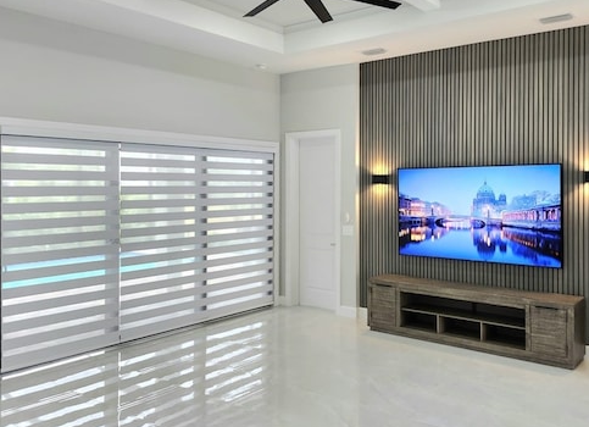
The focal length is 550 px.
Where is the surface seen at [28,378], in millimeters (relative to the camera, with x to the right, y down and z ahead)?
(-2011, 1251, 4372)

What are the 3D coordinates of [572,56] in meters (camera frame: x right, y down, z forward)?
(2.37, -1.33, 4.48)

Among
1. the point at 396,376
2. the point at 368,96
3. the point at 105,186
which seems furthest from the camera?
the point at 368,96

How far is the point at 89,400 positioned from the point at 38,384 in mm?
584

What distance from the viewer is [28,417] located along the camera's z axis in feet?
12.0

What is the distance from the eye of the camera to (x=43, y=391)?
412 cm

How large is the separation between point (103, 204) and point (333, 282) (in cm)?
274

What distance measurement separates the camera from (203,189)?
584cm

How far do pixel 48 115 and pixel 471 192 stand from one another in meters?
3.74

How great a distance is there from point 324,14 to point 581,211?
274cm

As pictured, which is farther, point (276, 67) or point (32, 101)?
point (276, 67)

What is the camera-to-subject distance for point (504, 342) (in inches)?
186

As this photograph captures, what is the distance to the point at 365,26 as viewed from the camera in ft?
16.2

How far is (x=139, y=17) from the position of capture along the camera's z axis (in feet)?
14.7

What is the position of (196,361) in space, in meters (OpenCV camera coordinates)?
(-0.81, 1.23, 4.70)

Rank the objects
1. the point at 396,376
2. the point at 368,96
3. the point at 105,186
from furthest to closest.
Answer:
the point at 368,96 → the point at 105,186 → the point at 396,376

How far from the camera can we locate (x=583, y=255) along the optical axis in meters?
4.49

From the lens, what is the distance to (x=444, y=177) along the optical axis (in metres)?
5.24

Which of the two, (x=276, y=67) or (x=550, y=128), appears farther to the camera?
(x=276, y=67)

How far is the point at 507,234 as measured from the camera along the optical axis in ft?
15.8

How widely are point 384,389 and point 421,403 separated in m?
0.33

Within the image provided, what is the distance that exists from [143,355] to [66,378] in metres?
0.68

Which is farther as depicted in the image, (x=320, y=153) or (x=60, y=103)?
(x=320, y=153)
